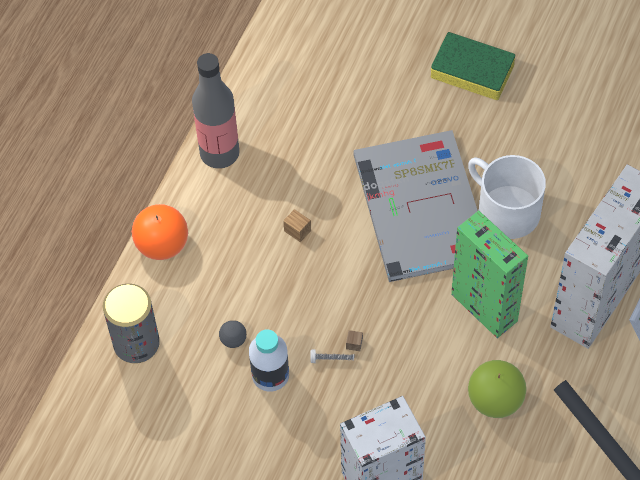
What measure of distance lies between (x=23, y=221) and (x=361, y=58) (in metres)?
1.025

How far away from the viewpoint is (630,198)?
2.367 meters

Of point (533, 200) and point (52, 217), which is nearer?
point (533, 200)

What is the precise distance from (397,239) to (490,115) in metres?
0.267

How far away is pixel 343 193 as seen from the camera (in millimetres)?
2633

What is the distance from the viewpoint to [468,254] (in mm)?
2405

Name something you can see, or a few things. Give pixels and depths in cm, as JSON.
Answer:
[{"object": "bottle", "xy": [269, 361], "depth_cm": 240.6}, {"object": "can", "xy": [131, 323], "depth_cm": 239.9}]

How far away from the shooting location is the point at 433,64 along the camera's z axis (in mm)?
2707

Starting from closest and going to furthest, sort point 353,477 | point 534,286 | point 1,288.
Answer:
point 353,477 → point 534,286 → point 1,288

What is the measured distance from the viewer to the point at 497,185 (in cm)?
262.1

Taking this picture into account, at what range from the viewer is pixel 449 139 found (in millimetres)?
2659

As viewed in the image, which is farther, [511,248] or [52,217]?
[52,217]

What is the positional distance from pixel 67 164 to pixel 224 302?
1.116 metres

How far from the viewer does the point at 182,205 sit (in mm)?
2629

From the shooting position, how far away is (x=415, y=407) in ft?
8.069

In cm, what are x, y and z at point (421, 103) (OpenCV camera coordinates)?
(15.4, -20.8, 271.0)

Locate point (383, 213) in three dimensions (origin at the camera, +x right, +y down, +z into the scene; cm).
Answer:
(9.3, -3.9, 259.8)

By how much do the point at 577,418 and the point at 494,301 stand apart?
0.194 meters
